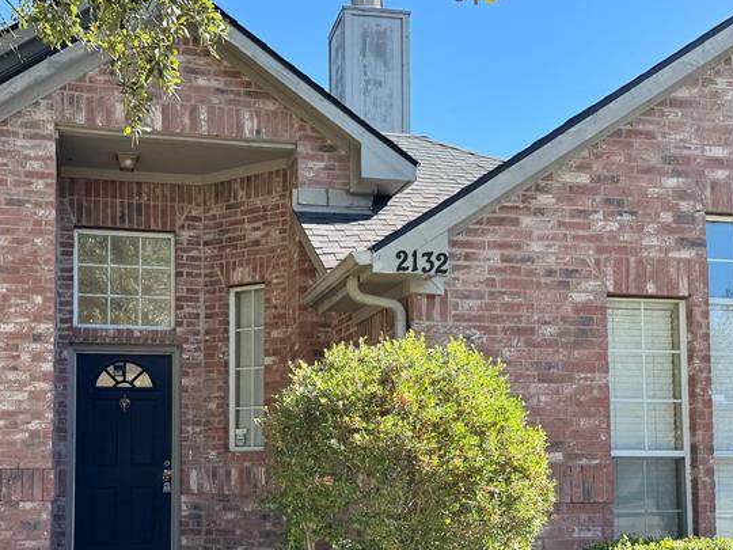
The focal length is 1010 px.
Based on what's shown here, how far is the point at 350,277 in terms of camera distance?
26.1ft

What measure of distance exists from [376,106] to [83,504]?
271 inches

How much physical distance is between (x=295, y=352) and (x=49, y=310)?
7.78ft

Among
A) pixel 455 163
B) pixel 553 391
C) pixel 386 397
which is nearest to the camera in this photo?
pixel 386 397

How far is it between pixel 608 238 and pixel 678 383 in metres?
1.36

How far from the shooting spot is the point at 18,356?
28.1 feet

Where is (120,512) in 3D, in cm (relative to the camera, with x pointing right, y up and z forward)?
(-251, -242, 1008)

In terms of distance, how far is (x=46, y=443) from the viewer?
28.0 ft

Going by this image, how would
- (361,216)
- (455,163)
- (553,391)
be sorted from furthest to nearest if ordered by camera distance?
(455,163), (361,216), (553,391)

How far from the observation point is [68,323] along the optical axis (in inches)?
401

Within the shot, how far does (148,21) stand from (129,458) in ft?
15.2

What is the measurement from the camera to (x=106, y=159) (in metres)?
10.0

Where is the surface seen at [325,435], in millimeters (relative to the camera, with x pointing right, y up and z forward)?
(-250, -964, 6019)

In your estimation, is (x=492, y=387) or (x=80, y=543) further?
(x=80, y=543)

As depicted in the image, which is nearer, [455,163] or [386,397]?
[386,397]

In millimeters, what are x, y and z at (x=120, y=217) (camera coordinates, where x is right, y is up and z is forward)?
(-2565, 590, 10442)

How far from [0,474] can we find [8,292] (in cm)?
157

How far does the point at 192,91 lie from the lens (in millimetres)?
9522

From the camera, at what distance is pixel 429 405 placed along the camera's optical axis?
612 cm

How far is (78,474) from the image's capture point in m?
10.0

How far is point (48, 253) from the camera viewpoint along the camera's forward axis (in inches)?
346

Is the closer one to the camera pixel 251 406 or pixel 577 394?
pixel 577 394

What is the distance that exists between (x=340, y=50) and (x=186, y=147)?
5192mm
